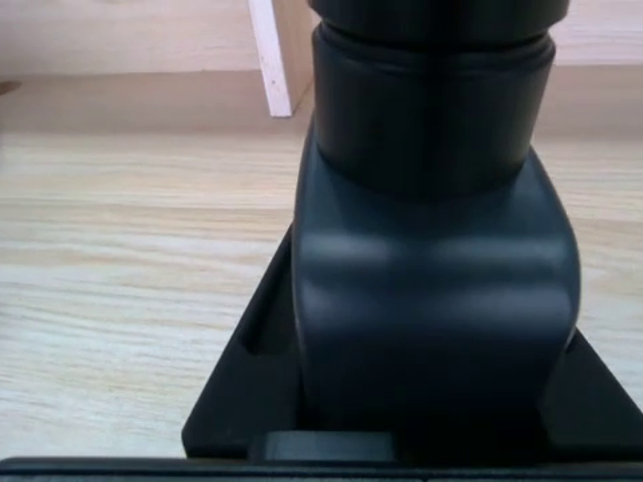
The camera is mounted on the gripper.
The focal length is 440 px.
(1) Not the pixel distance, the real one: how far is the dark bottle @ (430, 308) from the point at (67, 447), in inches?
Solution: 7 in
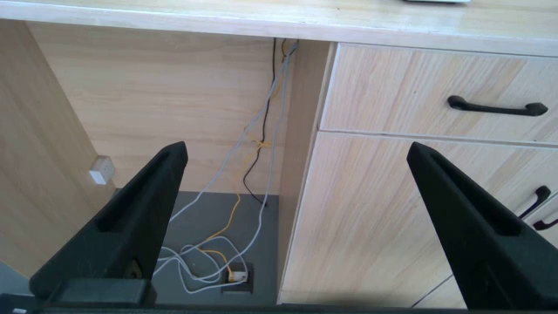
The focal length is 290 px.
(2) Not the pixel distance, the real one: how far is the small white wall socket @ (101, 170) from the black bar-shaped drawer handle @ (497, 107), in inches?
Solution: 49 in
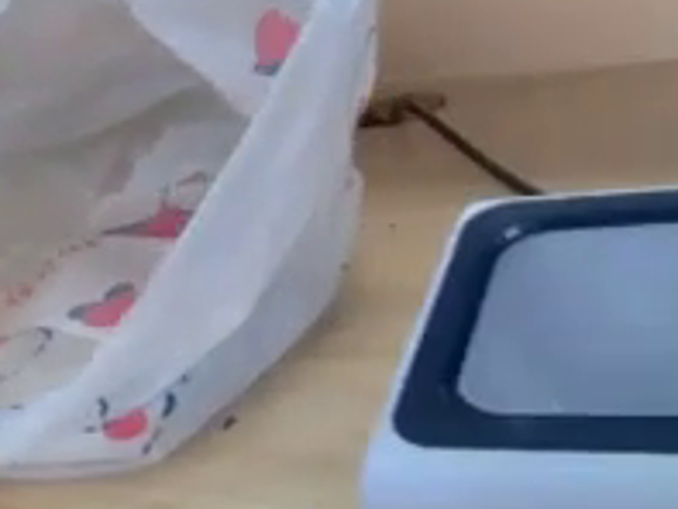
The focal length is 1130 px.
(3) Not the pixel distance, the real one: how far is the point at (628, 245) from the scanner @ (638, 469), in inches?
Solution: 3 in
